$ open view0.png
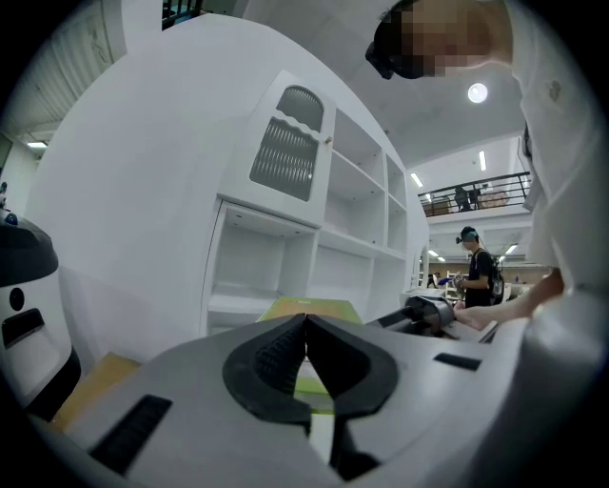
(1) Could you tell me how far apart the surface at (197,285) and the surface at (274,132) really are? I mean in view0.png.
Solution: 46.8 centimeters
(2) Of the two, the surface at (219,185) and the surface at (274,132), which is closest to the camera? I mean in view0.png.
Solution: the surface at (219,185)
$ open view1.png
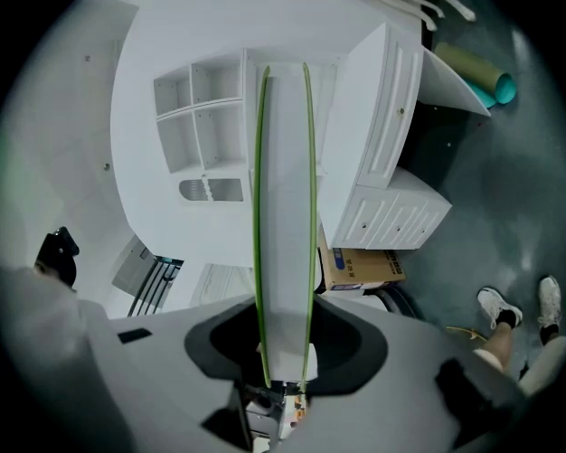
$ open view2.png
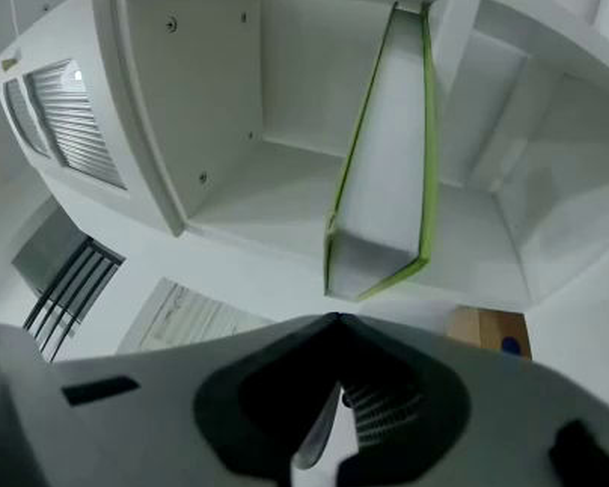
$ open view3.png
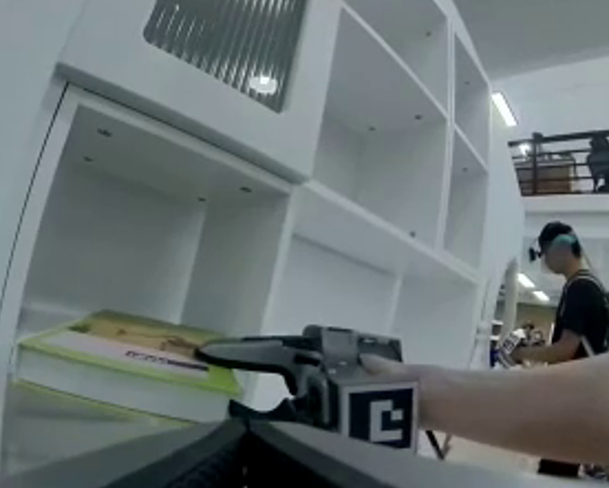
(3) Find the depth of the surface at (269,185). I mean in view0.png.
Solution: 35.7 centimeters
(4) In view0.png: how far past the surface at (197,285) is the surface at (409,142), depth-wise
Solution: 356.1 centimeters
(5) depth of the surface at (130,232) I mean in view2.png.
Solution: 126.0 centimeters
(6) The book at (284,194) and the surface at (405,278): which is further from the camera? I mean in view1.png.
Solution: the surface at (405,278)
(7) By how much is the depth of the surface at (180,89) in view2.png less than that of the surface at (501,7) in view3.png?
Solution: 409.1 centimeters
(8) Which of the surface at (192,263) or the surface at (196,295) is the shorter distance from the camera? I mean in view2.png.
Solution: the surface at (192,263)
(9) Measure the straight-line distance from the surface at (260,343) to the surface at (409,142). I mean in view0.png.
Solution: 644.7 centimeters
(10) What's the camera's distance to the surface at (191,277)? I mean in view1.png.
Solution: 211.4 centimeters
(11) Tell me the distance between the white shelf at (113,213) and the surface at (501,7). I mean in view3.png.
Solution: 620.7 centimeters
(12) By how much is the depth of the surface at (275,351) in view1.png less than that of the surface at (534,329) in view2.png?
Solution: 12.3 centimeters
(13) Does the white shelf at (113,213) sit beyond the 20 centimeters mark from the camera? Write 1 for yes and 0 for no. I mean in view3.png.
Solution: 1
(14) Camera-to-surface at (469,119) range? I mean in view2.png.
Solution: 27.0 centimeters
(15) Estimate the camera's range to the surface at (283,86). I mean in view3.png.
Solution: 38.8 centimeters
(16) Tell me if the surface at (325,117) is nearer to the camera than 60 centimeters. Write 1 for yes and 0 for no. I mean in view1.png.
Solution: 0
